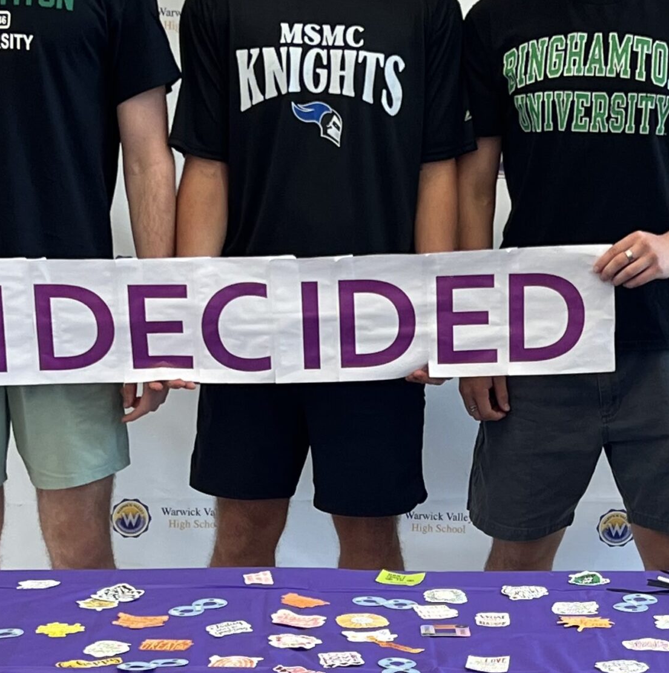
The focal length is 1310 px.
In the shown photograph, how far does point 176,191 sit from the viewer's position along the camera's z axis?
8.44ft

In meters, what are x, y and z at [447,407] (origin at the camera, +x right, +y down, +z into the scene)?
(0.28, 0.18, 3.27)

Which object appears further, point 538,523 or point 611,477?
point 611,477

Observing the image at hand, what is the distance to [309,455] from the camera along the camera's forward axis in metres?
3.15

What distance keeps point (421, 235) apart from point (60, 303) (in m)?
0.69

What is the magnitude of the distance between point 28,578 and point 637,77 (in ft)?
4.51

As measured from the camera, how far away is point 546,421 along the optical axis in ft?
8.18

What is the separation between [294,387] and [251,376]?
145 mm

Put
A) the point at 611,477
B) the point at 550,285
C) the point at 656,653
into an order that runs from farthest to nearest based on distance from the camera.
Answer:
the point at 611,477
the point at 550,285
the point at 656,653

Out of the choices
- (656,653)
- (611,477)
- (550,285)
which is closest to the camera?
(656,653)

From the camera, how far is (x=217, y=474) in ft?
8.43

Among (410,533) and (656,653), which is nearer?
(656,653)

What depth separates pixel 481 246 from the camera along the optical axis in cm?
257

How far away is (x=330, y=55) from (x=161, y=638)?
1215mm

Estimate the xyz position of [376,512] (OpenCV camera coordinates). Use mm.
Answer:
(83, 335, 2533)

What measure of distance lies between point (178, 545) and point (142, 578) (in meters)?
1.59

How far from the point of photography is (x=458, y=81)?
250 centimetres

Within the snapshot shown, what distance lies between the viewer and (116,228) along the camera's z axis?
3.25 metres

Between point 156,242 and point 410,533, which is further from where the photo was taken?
point 410,533

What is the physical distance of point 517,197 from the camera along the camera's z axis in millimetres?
2510

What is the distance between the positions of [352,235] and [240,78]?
360 millimetres

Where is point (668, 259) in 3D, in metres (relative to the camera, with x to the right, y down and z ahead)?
(0.60, -0.14, 2.32)

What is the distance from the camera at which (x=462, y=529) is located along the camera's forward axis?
3338 mm
